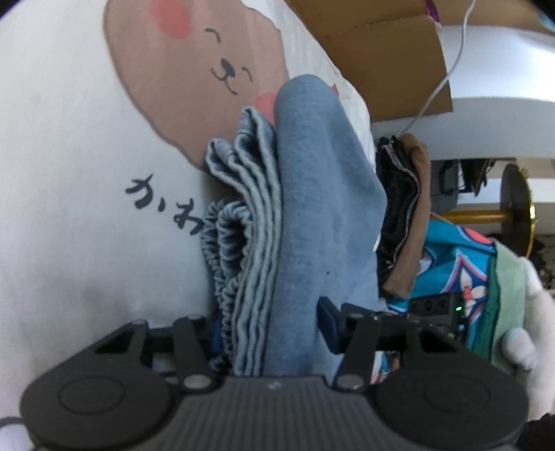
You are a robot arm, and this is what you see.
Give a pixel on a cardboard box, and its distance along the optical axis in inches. [389, 56], 14.4 inches
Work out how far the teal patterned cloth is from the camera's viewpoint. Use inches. 22.0 inches
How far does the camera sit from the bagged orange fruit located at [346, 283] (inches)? The camera can't see the bagged orange fruit from here.
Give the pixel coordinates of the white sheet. [66, 193]
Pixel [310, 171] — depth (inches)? 4.6 inches
